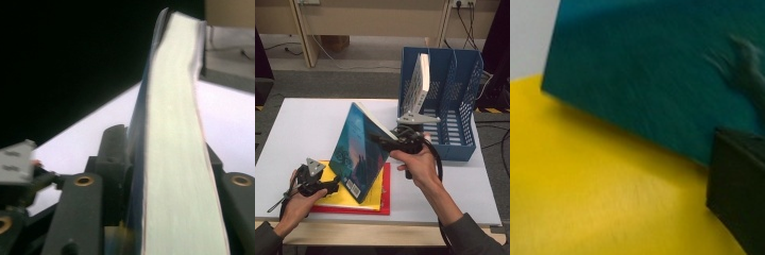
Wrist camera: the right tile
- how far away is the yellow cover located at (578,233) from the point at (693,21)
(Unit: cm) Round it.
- Looks like 8 cm.
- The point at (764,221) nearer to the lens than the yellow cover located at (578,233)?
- Yep.
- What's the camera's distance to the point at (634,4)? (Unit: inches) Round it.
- About 5 in from the camera.
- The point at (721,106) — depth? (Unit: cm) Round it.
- It's 13 cm away.
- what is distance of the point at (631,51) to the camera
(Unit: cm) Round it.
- I'd estimate 13 cm.
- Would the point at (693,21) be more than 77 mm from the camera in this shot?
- Yep.
